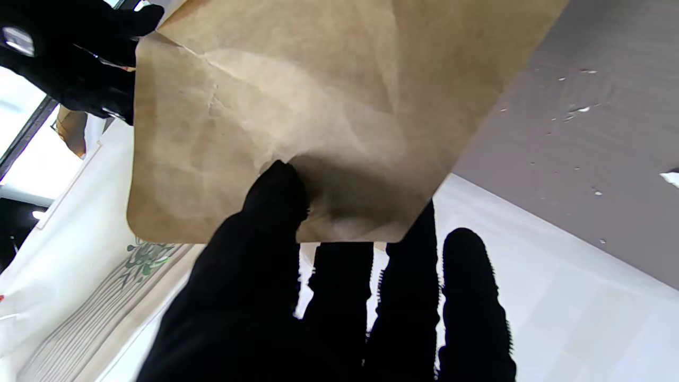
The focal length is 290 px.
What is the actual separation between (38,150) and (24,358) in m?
2.740

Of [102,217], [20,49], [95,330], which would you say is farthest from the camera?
[102,217]

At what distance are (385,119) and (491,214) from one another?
1.360ft

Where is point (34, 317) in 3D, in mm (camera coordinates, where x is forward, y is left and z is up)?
(855, 886, -365)

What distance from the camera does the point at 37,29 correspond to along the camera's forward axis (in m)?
0.200

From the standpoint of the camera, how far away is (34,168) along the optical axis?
8.731ft

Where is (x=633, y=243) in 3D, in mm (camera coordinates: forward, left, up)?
(306, -328, -50)

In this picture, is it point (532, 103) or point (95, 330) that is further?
point (95, 330)

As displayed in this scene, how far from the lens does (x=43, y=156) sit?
8.719 ft

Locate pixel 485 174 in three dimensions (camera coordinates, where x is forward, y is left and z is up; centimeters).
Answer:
(40.3, -21.8, 3.1)

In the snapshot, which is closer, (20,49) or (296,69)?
(296,69)

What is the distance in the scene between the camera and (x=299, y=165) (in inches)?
4.65

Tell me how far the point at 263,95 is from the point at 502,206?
0.436m

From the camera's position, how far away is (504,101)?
25.1 cm

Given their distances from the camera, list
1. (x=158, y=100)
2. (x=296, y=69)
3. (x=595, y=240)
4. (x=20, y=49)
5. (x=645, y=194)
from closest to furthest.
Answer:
(x=296, y=69), (x=158, y=100), (x=20, y=49), (x=645, y=194), (x=595, y=240)

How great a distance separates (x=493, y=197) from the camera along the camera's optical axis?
44.9 centimetres

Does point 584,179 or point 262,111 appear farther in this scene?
point 584,179

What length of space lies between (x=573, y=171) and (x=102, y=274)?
1055 millimetres

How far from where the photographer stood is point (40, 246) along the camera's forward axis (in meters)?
1.005

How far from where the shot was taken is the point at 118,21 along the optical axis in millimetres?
241

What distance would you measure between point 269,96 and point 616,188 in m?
0.310

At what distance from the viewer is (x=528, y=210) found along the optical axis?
1.352 feet

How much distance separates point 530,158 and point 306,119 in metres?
0.287
